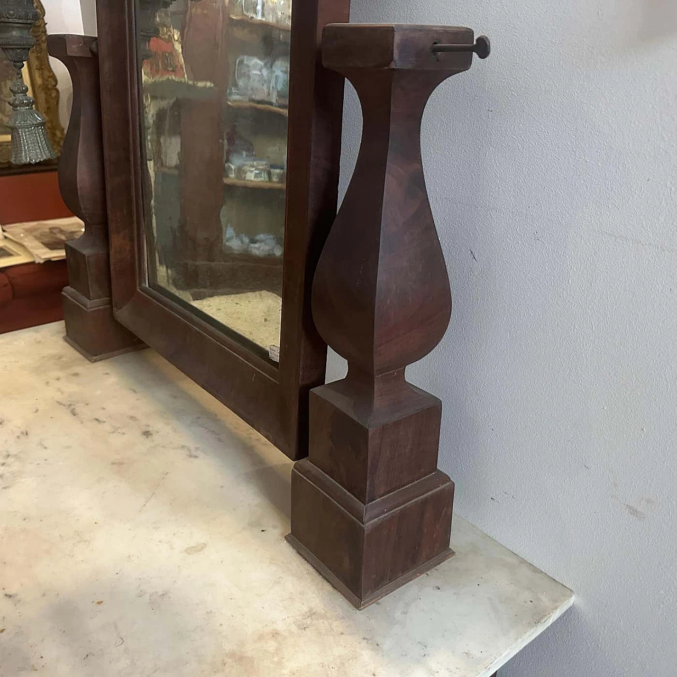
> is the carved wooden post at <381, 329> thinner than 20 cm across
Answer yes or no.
Yes.
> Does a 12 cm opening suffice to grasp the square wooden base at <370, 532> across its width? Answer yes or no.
Yes.
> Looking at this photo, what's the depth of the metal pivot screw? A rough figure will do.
66 cm.
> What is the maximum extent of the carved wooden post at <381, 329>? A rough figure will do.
40 cm.
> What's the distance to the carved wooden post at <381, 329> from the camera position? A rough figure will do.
71 cm.
